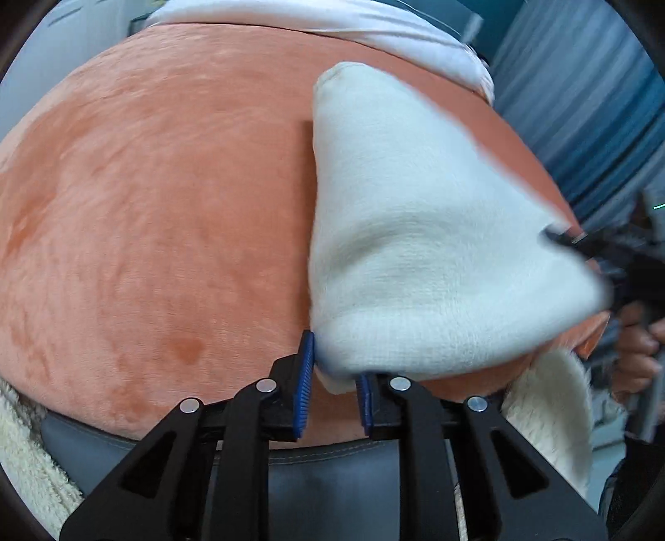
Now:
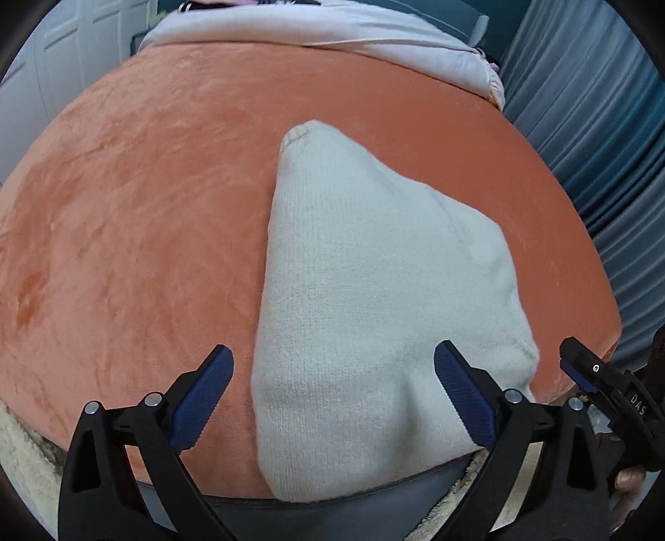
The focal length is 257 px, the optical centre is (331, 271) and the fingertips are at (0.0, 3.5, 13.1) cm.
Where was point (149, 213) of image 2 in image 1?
[178, 137]
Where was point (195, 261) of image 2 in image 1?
[230, 174]
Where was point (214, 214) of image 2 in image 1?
[247, 141]
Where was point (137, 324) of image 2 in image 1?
[163, 227]
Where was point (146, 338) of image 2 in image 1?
[174, 240]
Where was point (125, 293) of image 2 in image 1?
[149, 199]
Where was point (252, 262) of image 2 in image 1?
[291, 178]
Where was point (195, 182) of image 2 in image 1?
[224, 117]
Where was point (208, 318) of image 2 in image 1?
[248, 220]
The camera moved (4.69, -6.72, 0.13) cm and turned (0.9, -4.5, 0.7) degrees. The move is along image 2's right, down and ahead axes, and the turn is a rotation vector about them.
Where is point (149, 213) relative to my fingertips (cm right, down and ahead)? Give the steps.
Match in image 1: (178, 137)
Lens distortion: too large to triangulate
Estimated depth ≈ 19.5 cm
Right of the camera ≈ -17.3 cm
Down from the camera ≈ -5.5 cm
Offset = (right, down, depth) − fingertips = (-17.3, -5.5, 19.5) − (0.0, 3.5, 13.1) = (-17.3, -9.0, 6.4) cm
Would closing now pinch that exact spot? no
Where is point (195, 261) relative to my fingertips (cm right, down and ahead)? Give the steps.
Match in image 1: (230, 174)
Lens distortion: too large to triangulate
Estimated depth ≈ 18.7 cm
Right of the camera ≈ -11.0 cm
Down from the camera ≈ -0.8 cm
Offset = (right, down, depth) − fingertips = (-11.0, -0.8, 18.7) − (0.0, 3.5, 13.1) = (-11.0, -4.3, 5.6) cm
Would closing now pinch that exact spot? no
